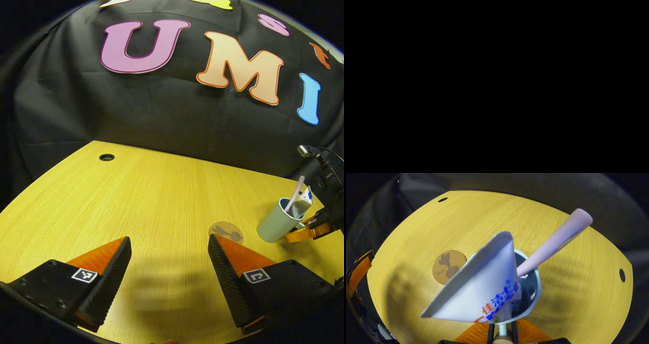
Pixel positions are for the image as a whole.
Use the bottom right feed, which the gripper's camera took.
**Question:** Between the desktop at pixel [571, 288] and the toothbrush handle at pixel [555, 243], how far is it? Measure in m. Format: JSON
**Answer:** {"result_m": 0.185}

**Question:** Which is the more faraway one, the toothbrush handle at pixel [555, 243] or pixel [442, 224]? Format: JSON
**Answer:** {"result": "pixel [442, 224]"}

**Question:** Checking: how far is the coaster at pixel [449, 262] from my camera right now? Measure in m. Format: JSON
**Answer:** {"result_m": 0.217}

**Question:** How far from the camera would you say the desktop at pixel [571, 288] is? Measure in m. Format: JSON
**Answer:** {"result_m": 0.170}

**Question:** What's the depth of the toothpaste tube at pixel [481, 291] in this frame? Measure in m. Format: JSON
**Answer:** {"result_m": 0.048}

